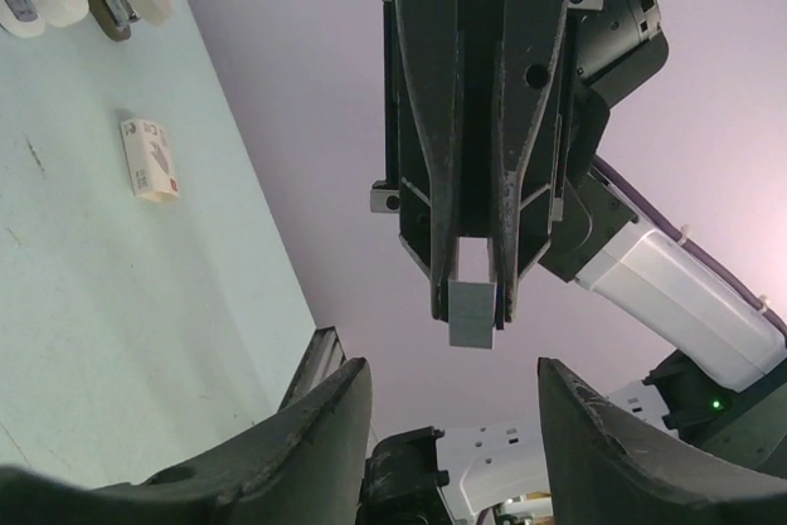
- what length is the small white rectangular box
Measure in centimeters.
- About 5.8 cm, I think.
